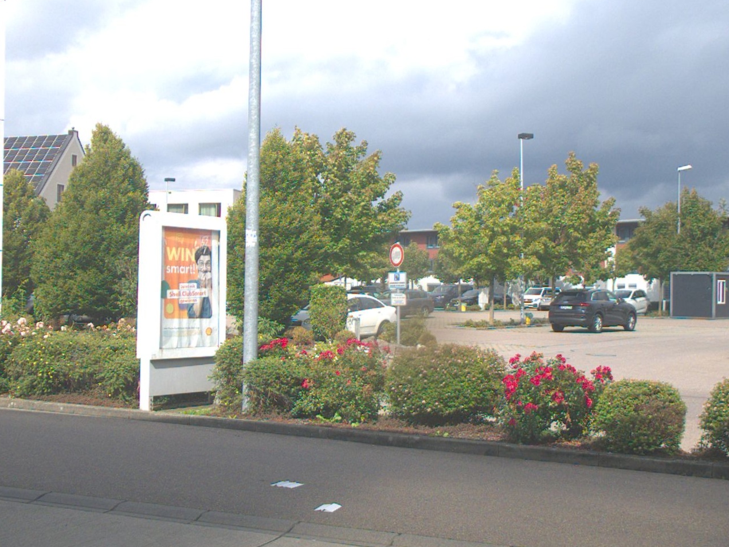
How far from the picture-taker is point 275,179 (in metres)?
27.0

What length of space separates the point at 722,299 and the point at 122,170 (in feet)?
110

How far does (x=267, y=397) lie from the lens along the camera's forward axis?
11.5m

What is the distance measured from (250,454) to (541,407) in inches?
116

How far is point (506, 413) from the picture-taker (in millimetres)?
9643

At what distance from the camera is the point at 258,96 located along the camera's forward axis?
12.1 metres

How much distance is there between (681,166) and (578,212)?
15476 millimetres

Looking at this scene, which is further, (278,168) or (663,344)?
(663,344)

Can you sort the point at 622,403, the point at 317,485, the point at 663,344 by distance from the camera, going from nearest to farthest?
the point at 317,485 < the point at 622,403 < the point at 663,344

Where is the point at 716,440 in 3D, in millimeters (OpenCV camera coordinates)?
(3257, 1473, 8749)

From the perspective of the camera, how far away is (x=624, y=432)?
29.3ft

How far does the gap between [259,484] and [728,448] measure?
449 cm

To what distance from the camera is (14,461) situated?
869cm

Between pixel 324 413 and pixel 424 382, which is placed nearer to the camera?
pixel 424 382

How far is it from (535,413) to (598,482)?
1.49 metres

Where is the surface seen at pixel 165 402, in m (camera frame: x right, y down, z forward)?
(-3.02, 1.86, 13.86)

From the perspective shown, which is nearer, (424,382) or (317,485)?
(317,485)

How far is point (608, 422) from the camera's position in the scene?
29.9 ft

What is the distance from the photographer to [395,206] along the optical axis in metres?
32.6

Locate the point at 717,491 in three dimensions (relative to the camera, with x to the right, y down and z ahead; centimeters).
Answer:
(288, 170, 770)

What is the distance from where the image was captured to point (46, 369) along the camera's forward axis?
13031 mm

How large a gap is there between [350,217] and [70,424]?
18967mm

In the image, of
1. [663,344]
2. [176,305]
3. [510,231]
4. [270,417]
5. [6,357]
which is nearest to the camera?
[270,417]
